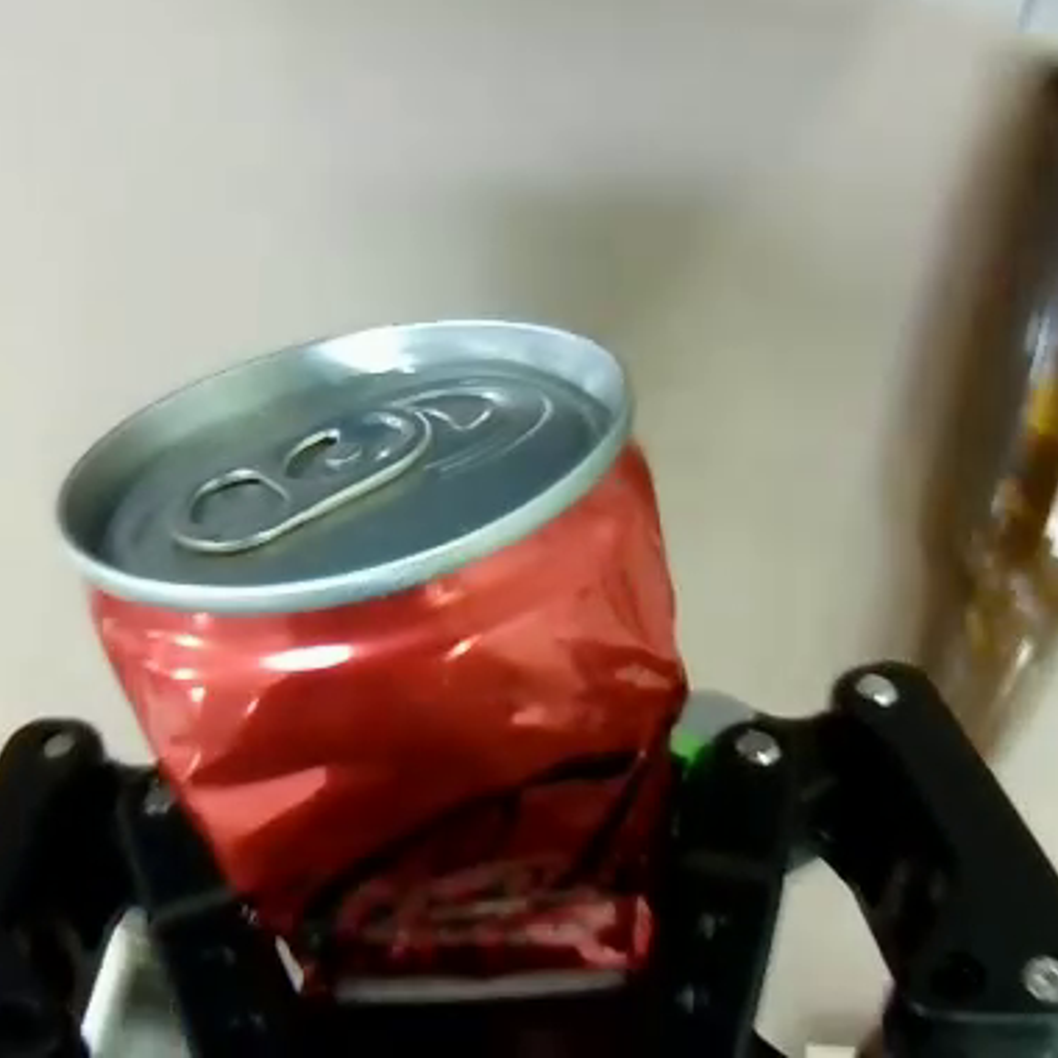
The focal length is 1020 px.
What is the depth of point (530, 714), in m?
0.097
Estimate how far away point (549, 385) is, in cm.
11.8
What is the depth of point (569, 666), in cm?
9.8
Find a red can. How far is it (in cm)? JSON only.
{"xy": [371, 555], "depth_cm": 9.3}
